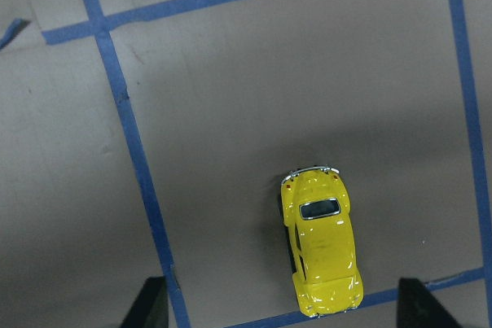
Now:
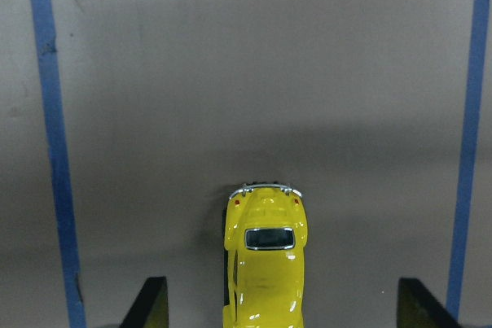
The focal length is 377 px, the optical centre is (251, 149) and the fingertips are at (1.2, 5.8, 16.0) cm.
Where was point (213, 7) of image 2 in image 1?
[240, 42]
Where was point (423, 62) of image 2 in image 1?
[419, 63]
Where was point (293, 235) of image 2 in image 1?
[338, 203]
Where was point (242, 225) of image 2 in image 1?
[295, 203]
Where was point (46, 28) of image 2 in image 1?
[118, 82]
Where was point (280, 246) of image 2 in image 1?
[329, 213]
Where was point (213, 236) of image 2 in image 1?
[274, 218]
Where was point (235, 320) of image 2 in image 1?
[304, 280]
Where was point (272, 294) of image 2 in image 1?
[330, 252]
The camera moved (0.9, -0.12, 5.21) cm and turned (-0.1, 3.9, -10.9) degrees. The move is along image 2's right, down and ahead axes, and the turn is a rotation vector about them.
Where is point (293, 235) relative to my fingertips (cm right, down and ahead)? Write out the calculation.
Same point in image 1: (338, 203)
Lens distortion: small
Corrected for the turn = (338, 203) rotated by (0.1, -3.9, 10.9) degrees = (300, 215)
Parallax in y = 215 − 235 = -20 px
Pixels from centre = 215 − 149 = 66 px
Depth = (focal length × move down − pixels from centre × move ahead) ÷ parallax = (377 × (-0.12) − 66 × 5.21) ÷ (-20) = (-45.24 − 343.86) ÷ (-20) = -389.1 ÷ (-20) = 19.5 cm
Right of the camera = (x − centre x) × depth ÷ focal length = (293 − 251) × 19.5 ÷ 377 = 2.2 cm
Down from the camera = (y − centre y) × depth ÷ focal length = (235 − 149) × 19.5 ÷ 377 = 4.4 cm
Offset = (right, down, depth) − fingertips = (2.2, 4.4, 19.5) − (1.2, 5.8, 16.0) = (1.0, -1.4, 3.5) cm
Between the fingers? no
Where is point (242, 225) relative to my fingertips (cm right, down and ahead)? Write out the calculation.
Same point in image 1: (295, 203)
Lens distortion: small
Corrected for the turn = (295, 203) rotated by (0.1, -3.9, 10.9) degrees = (258, 207)
Parallax in y = 207 − 225 = -18 px
Pixels from centre = 207 − 149 = 58 px
Depth = (focal length × move down − pixels from centre × move ahead) ÷ parallax = (377 × (-0.12) − 58 × 5.21) ÷ (-18) = (-45.24 − 302.18) ÷ (-18) = -347.42 ÷ (-18) = 19.3 cm
Right of the camera = (x − centre x) × depth ÷ focal length = (242 − 251) × 19.3 ÷ 377 = -0.5 cm
Down from the camera = (y − centre y) × depth ÷ focal length = (225 − 149) × 19.3 ÷ 377 = 3.9 cm
Offset = (right, down, depth) − fingertips = (-0.5, 3.9, 19.3) − (1.2, 5.8, 16.0) = (-1.7, -1.9, 3.3) cm
Between the fingers? no
